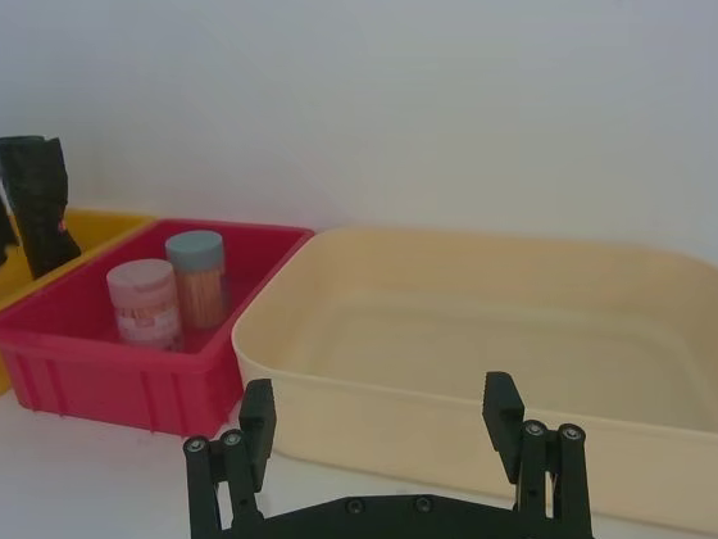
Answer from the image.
Comparing how far the surface at (609, 307) and the surface at (80, 533) are from the camera, the nearer is the surface at (80, 533).
From the viewpoint of this photo, the surface at (627, 276) is 434 millimetres away.
Of the surface at (687, 57) and the surface at (233, 66), the camera is farther from the surface at (233, 66).
Measured point to point, the surface at (609, 307) and the surface at (80, 533) are 425 millimetres apart.
The distance from the surface at (233, 66) to the surface at (627, 276) is 396 millimetres.
Along the camera's viewing axis, the surface at (178, 410) is 331 millimetres out.
Measured in 3D, the distance from the surface at (687, 57) to the surface at (178, 410) is 426 millimetres.
